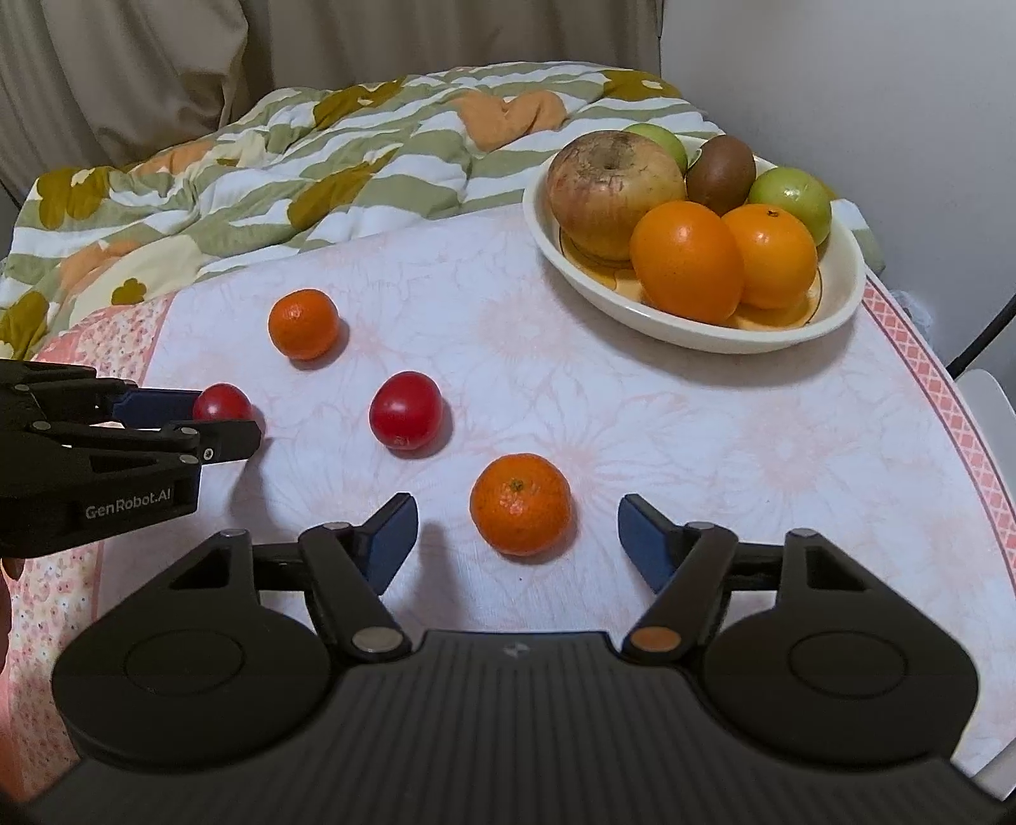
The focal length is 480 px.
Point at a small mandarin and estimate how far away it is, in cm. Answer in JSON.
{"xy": [521, 503], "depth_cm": 15.4}
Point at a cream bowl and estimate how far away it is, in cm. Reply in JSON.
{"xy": [845, 299], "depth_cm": 19.9}
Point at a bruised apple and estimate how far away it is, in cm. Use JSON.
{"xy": [613, 191], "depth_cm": 20.7}
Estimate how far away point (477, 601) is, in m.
0.160
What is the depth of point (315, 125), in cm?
86.5
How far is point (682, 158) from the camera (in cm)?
25.4
